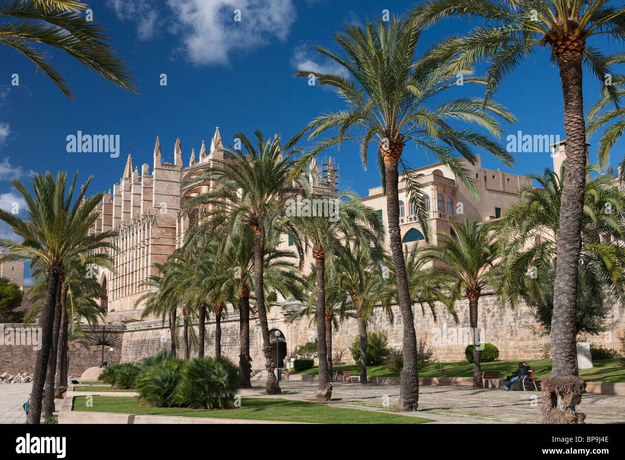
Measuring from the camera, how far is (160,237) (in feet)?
232

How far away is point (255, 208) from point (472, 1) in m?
10.6

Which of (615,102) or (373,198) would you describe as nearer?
(615,102)

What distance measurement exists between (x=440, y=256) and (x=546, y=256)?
4826 mm

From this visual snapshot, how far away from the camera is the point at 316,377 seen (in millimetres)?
31289

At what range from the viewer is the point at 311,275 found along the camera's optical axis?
2846 centimetres

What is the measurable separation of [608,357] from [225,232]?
15241 mm

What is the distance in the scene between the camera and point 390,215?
13.8 meters

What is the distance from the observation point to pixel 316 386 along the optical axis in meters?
24.8

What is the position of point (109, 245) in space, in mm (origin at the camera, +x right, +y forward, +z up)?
(-6396, 18230, -484)

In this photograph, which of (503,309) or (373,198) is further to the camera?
(373,198)

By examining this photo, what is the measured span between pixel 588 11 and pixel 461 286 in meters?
13.6

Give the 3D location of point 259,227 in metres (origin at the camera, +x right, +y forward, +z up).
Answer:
(-1.79, 19.34, 0.10)

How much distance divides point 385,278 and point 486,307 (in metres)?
12.7

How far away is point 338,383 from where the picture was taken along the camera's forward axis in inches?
1030

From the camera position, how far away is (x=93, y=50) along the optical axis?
797cm

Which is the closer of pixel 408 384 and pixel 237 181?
pixel 408 384

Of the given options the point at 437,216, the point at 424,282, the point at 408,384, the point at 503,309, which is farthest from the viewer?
the point at 437,216

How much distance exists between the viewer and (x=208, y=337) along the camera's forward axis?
41443 millimetres

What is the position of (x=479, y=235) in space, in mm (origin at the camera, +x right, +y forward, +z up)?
(6069, 20986, -198)

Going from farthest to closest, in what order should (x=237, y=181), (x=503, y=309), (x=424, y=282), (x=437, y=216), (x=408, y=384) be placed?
(x=437, y=216)
(x=503, y=309)
(x=424, y=282)
(x=237, y=181)
(x=408, y=384)

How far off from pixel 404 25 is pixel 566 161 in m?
4.57

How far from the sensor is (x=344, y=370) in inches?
1256
